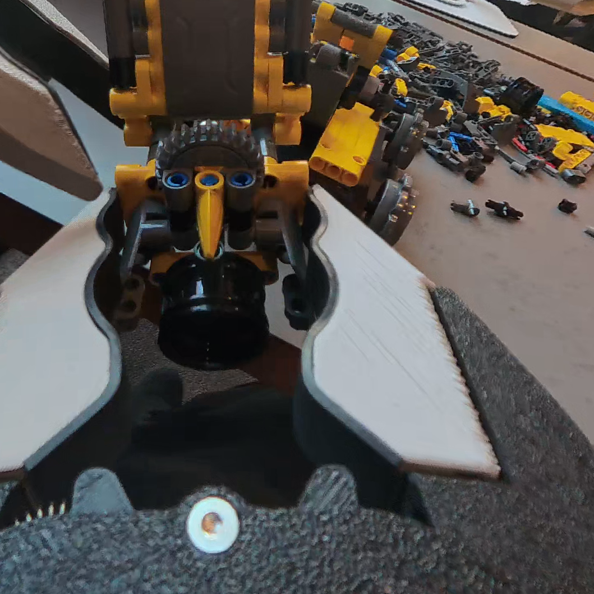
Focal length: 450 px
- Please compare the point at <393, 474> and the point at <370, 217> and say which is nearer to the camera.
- the point at <393, 474>
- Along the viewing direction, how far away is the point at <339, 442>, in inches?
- 2.9 inches
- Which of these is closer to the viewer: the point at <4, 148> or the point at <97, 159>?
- the point at <4, 148>
